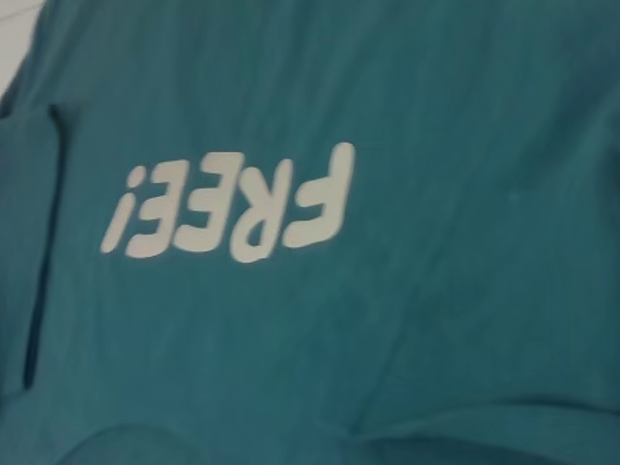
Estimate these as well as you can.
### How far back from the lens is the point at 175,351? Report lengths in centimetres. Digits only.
40

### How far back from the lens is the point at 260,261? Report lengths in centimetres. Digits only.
38

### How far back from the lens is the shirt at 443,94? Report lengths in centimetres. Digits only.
35

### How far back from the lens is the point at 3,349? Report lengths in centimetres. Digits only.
50

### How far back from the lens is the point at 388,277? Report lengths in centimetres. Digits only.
33

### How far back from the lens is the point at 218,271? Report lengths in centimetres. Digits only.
40

